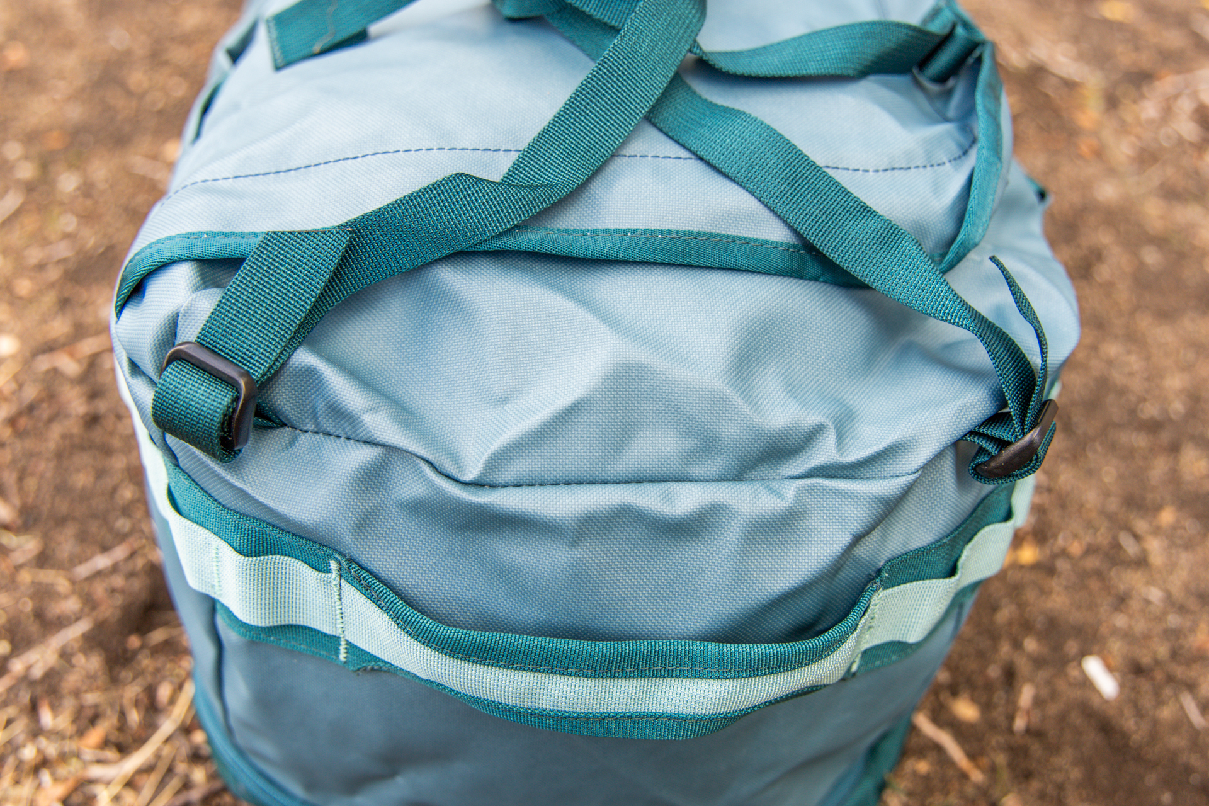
The breadth of the black plastic strap slider seen at (227, 377) is about 3.6 centimetres.
Measured across, the mint green webbing trim seen at (551, 666) comes to 2.5 centimetres.
The depth of the mint green webbing trim seen at (551, 666) is 38.2 centimetres.
Between the black plastic strap slider seen at (227, 377) and the mint green webbing trim seen at (551, 666), the distance is 14.3 centimetres.
